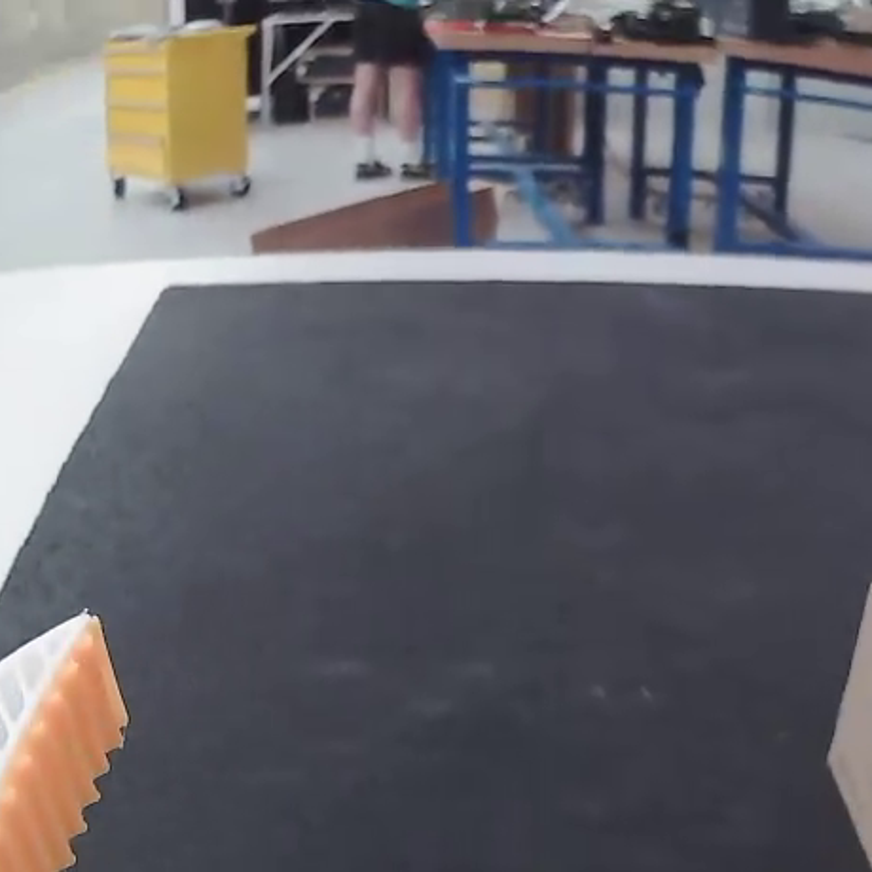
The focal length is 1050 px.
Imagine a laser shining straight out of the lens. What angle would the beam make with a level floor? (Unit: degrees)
25

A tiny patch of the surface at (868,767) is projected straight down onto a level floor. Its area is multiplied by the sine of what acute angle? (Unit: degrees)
3

